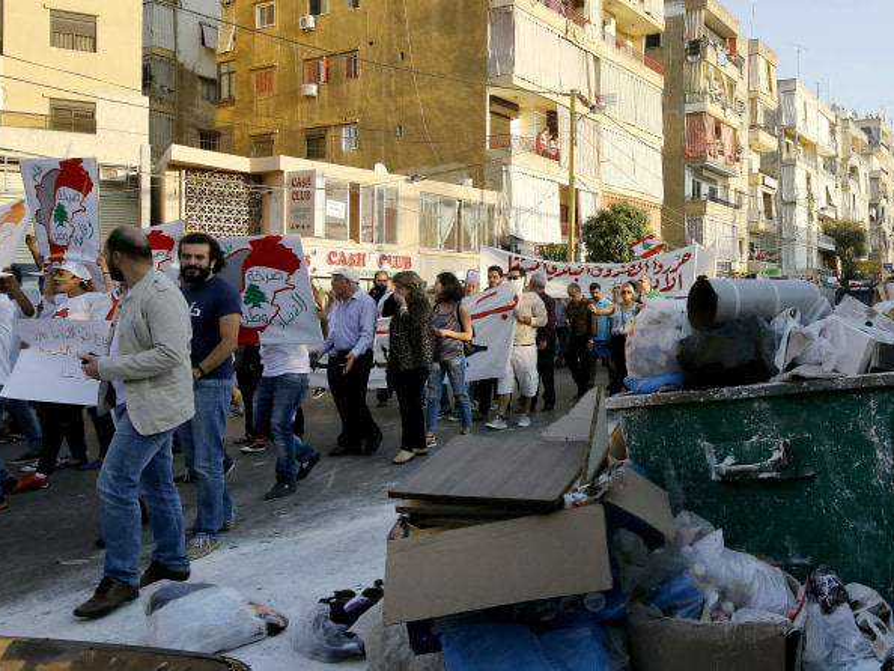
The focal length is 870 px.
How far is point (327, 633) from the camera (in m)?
3.451
